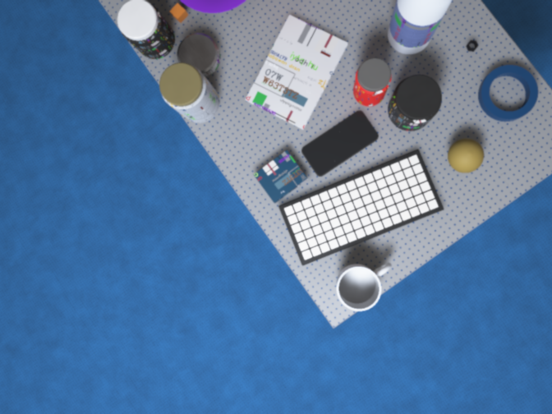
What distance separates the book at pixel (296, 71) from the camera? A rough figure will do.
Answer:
1101 millimeters
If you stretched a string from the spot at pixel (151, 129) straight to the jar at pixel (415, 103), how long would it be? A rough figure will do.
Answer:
1110 millimeters
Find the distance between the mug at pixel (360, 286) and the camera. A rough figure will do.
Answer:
1079 millimeters
